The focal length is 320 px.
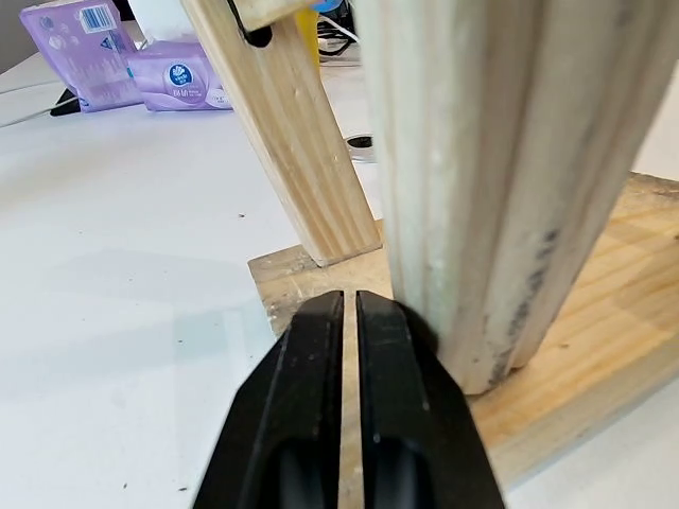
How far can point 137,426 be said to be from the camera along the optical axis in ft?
0.437

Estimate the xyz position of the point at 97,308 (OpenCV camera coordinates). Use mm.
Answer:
(-139, 17, 180)

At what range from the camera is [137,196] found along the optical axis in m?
0.263

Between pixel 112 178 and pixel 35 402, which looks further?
pixel 112 178

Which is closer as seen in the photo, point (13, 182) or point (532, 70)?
point (532, 70)

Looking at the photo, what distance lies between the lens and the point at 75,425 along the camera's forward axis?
13.4cm

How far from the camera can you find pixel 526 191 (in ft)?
0.199

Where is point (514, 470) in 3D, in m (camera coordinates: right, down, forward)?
(0.055, 0.063, 0.106)

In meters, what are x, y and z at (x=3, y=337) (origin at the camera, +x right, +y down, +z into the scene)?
(-0.181, 0.032, 0.167)

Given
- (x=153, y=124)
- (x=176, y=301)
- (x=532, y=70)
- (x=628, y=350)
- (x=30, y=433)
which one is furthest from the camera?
(x=153, y=124)

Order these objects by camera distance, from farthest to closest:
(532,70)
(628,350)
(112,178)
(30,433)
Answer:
(112,178) > (30,433) > (628,350) > (532,70)

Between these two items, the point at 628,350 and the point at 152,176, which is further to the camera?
the point at 152,176

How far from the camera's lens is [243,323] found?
0.168m

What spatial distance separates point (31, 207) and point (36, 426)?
214mm

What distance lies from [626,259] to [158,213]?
0.290 meters

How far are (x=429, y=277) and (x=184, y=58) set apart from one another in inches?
17.46

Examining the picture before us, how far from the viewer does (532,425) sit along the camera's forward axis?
0.319 ft

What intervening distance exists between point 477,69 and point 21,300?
0.254m

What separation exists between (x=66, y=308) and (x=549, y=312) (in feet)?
0.757

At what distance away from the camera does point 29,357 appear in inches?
6.23

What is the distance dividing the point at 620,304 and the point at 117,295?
0.248m

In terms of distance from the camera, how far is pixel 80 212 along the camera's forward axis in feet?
0.820

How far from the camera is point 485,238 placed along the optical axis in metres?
0.064
